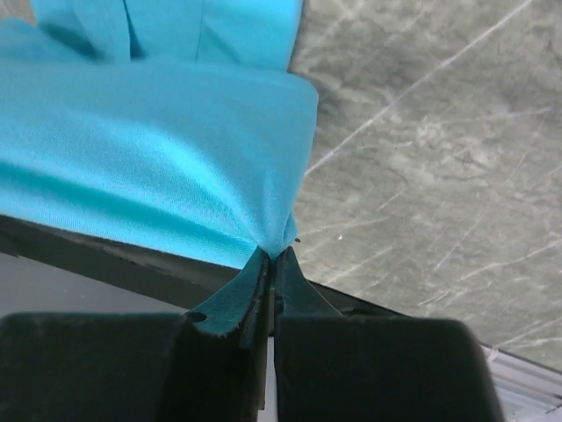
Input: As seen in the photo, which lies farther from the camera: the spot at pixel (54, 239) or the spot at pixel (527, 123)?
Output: Looks like the spot at pixel (54, 239).
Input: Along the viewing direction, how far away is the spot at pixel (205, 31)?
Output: It's 24.4 cm away.
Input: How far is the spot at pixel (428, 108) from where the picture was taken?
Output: About 27.5 cm from the camera.
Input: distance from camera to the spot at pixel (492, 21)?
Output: About 23.6 cm.
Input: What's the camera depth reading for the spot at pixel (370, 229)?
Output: That's 35.1 cm.
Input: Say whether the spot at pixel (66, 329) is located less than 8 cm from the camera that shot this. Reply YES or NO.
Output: YES
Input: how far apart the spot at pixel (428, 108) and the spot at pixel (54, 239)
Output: roughly 40.5 cm
